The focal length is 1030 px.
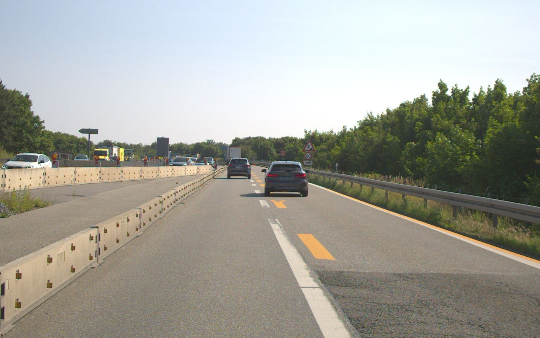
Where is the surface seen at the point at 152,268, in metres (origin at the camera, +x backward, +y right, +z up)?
(-13.89, -1.59, -1.34)

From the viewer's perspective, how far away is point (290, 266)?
14.5 meters

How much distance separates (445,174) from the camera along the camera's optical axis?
156ft

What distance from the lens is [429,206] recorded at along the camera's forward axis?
2906 centimetres

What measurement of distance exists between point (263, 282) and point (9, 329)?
4.37m

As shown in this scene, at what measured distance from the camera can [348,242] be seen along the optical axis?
62.0ft

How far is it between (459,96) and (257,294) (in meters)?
53.2

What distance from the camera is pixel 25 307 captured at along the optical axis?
920cm

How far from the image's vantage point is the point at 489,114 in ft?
161

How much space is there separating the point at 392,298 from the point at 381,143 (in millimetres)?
62850

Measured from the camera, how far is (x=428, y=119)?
63841 millimetres

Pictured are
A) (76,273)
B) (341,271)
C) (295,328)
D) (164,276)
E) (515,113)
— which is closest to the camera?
(295,328)

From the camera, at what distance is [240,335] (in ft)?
28.6

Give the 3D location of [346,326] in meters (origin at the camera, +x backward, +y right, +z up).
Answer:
(-9.32, 0.69, -1.42)

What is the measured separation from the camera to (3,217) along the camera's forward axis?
24.4m

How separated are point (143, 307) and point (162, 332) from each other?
1451mm

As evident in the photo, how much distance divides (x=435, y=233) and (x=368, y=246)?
13.1 ft

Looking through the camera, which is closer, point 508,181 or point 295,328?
point 295,328

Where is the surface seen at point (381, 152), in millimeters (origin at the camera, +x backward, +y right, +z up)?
(-69025, 7466, 1110)

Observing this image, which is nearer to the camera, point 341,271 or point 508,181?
point 341,271

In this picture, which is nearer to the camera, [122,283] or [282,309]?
[282,309]

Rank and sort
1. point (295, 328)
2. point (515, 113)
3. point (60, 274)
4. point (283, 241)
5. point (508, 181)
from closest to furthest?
1. point (295, 328)
2. point (60, 274)
3. point (283, 241)
4. point (508, 181)
5. point (515, 113)

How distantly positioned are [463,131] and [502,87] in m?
6.14
